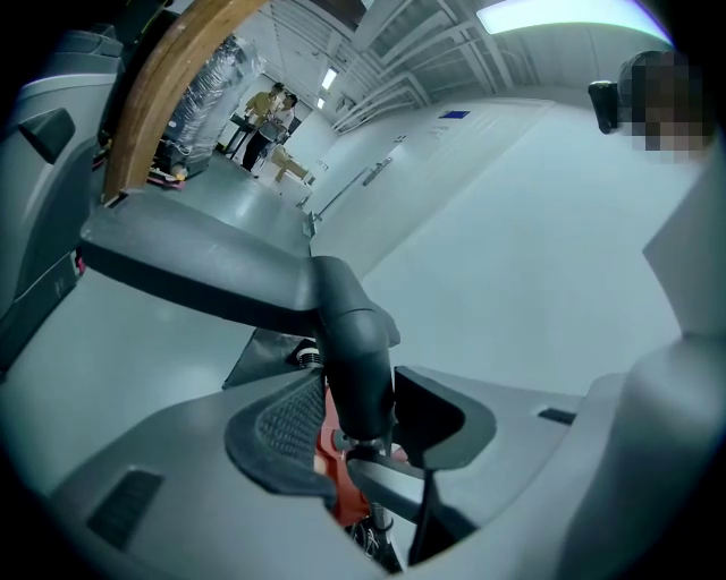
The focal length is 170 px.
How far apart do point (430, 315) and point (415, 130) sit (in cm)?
175.6

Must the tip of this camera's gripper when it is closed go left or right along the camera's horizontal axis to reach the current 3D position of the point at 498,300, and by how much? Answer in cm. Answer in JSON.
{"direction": "right", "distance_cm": 43.2}

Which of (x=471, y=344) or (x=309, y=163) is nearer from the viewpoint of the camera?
(x=471, y=344)

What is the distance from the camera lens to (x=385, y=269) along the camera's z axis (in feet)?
2.833

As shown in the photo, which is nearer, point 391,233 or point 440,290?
point 440,290

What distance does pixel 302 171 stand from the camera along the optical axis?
13.035 ft

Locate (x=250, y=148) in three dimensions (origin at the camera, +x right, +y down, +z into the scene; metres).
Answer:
(-1.929, -2.388, 2.164)

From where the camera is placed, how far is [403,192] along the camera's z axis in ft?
3.322

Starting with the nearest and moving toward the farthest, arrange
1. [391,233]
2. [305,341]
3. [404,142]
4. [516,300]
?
1. [305,341]
2. [516,300]
3. [391,233]
4. [404,142]

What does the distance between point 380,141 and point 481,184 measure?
76.71 inches

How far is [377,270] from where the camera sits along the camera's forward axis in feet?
2.947

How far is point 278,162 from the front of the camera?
16.917 feet

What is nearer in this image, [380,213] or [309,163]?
[380,213]

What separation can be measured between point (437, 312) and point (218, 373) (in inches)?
31.74

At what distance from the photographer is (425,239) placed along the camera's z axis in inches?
29.87

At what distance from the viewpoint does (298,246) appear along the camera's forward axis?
1.602 metres

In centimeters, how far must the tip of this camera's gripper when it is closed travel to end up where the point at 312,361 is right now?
28.0

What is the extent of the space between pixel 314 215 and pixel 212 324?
6.083ft

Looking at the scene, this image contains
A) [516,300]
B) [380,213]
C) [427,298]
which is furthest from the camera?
[380,213]

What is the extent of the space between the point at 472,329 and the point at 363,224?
37.60 inches

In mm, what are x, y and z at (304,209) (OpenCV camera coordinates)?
(-1125, -1532, 3116)

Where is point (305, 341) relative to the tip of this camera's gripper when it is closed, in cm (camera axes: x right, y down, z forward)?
(-13.2, 6.9, 25.0)

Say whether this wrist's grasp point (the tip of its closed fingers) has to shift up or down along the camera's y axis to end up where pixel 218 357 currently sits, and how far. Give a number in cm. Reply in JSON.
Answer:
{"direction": "down", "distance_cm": 20.1}

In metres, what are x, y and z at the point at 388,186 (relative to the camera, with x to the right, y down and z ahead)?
(0.199, -0.747, 1.160)

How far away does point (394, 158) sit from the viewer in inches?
51.06

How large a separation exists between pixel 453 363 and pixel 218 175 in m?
2.551

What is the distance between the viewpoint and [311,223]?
2.160 meters
